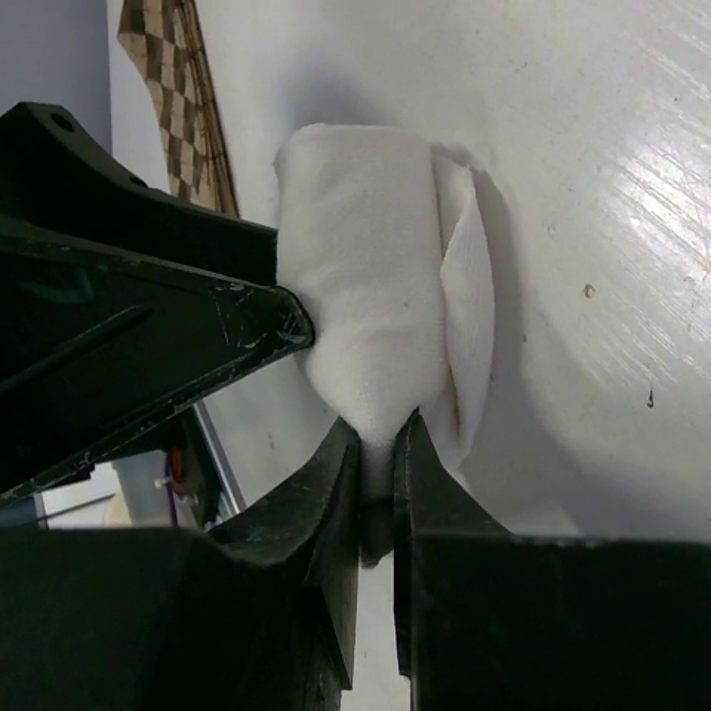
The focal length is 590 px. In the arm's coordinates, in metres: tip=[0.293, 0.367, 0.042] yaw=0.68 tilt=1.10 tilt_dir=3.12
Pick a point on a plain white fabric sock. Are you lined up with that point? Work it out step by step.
Plain white fabric sock: at (381, 240)
Spot straight below the gripper: (474, 402)
Offset right in the picture ~ -0.001 m
Offset up in the picture ~ 0.046 m
Picture right, in the arm's axes = (cos(yaw), sin(yaw)) = (cos(0.68), sin(0.68)) = (0.778, 0.629)
Picture up, in the arm's axes = (-sin(yaw), cos(yaw)) = (-0.629, 0.778)
Move = offset right * picture right + offset up * picture up = -0.001 * (0.778, 0.629) + 0.046 * (-0.629, 0.778) = (-0.030, 0.035) m
Target = tip + move = (0.293, 0.367) + (-0.030, 0.035) = (0.263, 0.402) m
Length of the move = sqrt((-0.030)**2 + 0.035**2) = 0.046 m
Lined up (within 0.02 m)? 0.046 >= 0.02, so no
